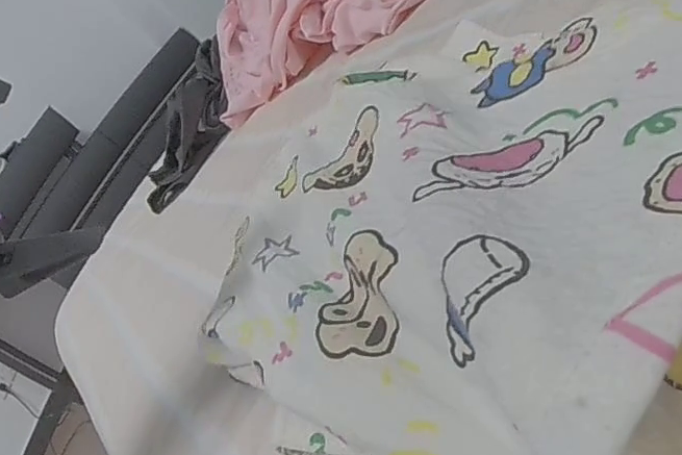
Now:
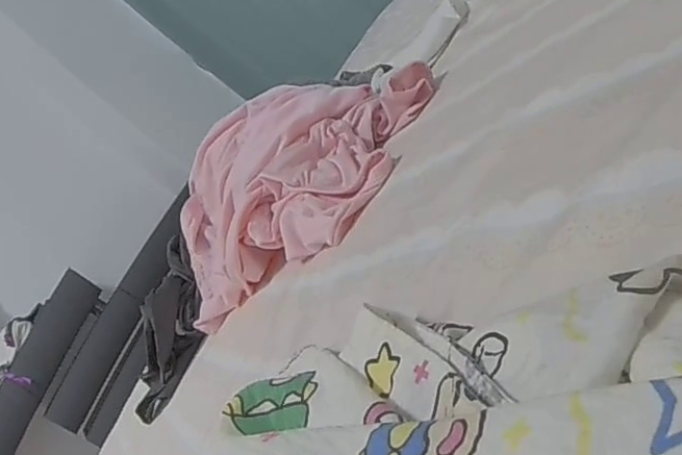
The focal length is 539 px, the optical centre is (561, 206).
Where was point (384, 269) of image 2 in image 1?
[453, 29]
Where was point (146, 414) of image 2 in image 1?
[156, 204]
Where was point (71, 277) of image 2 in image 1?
[51, 116]
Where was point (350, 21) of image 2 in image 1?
out of view
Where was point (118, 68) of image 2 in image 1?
out of view
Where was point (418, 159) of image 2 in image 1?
out of view
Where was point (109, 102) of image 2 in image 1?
out of view
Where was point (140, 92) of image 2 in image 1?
out of view
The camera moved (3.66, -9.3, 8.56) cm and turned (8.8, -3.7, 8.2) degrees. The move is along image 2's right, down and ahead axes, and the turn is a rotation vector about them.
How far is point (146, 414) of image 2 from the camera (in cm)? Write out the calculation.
Same point in image 1: (156, 204)
Lens distortion: too large to triangulate
Depth ≈ 52.5 cm
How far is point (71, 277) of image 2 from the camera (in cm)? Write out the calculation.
Same point in image 1: (51, 116)
Lens distortion: too large to triangulate
Depth ≈ 167.6 cm
